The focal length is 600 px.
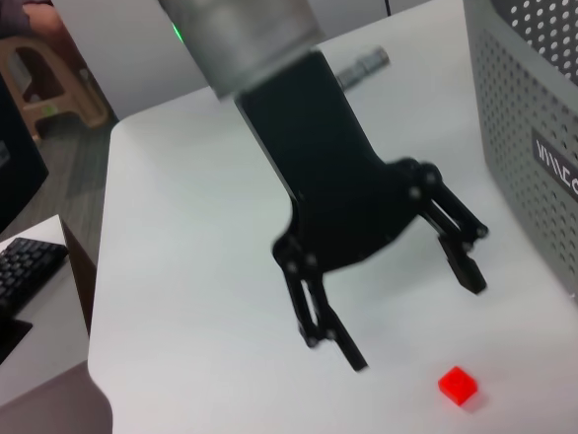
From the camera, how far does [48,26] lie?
7.494 feet

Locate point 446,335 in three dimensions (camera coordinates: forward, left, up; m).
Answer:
(0.385, -0.101, -0.076)

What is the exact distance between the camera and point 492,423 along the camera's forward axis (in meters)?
0.34

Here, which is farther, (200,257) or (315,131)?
(200,257)

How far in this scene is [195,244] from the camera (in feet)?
1.76

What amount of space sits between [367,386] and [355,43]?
1.553ft

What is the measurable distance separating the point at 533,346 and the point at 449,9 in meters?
0.48

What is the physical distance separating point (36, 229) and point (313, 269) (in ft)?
2.79

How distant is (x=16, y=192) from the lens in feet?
2.95

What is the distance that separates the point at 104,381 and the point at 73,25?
484 millimetres

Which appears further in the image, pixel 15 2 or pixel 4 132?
pixel 15 2

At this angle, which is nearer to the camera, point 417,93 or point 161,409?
point 161,409

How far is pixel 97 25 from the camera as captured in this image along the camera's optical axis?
2.459ft

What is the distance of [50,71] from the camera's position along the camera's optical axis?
2493mm

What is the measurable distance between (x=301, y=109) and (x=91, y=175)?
214.0 cm

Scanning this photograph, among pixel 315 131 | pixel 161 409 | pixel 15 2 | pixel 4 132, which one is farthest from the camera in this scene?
pixel 15 2

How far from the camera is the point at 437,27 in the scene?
69.6 cm

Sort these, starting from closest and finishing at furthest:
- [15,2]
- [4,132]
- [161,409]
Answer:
1. [161,409]
2. [4,132]
3. [15,2]

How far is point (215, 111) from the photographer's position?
0.71 m

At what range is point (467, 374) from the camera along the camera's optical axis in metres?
0.35

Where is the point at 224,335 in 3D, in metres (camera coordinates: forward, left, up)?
(0.444, 0.048, -0.088)

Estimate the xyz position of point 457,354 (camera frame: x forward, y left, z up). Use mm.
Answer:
(373, -105, -86)

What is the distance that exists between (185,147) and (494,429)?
1.480ft
